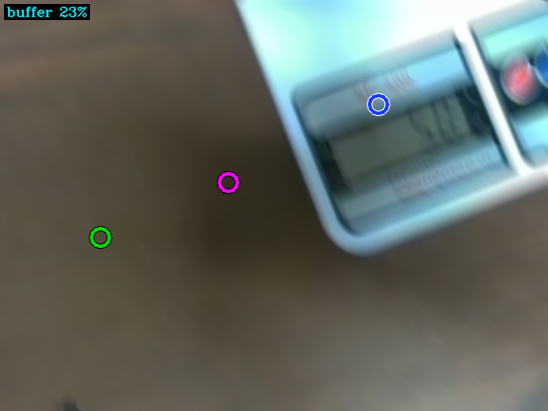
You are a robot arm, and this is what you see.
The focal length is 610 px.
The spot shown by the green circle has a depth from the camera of 24 centimeters.
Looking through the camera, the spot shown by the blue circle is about 23 centimeters away.
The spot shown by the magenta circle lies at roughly 24 centimeters from the camera.
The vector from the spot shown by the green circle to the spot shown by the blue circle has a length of 12 centimeters.
